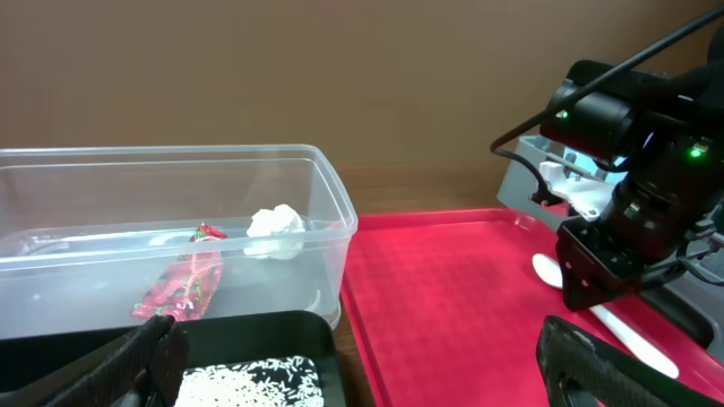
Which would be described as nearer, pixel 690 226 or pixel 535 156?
pixel 690 226

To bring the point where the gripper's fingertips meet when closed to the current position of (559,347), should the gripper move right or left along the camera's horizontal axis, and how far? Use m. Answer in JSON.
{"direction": "right", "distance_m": 0.047}

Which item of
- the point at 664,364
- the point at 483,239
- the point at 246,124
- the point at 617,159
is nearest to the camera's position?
the point at 617,159

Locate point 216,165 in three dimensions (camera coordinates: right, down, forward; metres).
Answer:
(-0.157, -0.042, 0.394)

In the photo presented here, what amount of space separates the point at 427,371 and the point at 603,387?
240 mm

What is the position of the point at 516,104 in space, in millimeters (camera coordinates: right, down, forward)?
(289, -189, 689)

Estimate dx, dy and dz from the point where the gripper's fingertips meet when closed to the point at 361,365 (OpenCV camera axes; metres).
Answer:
(0.000, 0.093, 0.194)

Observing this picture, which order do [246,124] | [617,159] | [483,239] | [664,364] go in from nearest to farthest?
[617,159] → [664,364] → [483,239] → [246,124]

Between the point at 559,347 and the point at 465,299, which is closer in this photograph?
the point at 559,347

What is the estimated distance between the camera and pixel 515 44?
0.629 m

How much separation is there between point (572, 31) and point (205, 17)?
611 millimetres

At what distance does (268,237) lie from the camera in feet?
0.829

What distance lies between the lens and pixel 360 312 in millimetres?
336

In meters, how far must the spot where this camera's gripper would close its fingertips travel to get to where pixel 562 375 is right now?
0.049

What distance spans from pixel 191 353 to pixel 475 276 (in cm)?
28.4

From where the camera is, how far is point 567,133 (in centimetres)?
28.4

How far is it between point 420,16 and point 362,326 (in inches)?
18.55

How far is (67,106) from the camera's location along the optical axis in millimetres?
483

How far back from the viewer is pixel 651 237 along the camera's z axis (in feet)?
0.889

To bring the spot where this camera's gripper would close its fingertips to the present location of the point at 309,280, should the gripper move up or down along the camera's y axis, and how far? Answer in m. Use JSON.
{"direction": "down", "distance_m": 0.026}

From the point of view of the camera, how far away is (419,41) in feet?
1.898

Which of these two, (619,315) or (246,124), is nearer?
(619,315)

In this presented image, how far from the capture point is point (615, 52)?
699 millimetres

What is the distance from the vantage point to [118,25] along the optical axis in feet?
1.502

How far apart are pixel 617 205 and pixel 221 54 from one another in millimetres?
500

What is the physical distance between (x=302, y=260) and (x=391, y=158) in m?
0.424

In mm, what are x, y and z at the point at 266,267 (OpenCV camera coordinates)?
(-69, 45, 264)
